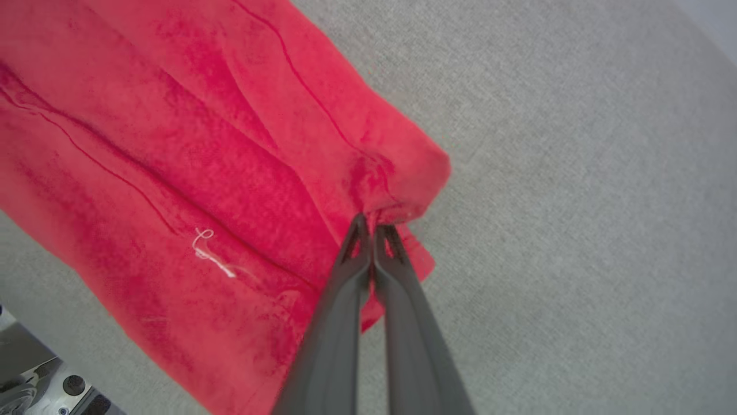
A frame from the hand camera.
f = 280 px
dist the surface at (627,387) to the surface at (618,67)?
8.5 inches
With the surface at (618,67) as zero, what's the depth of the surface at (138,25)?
-1.7 inches
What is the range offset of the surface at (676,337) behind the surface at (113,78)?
1.3 inches
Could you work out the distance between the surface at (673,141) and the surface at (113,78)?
14.2 inches
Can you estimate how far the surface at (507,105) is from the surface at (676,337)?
7.9 inches
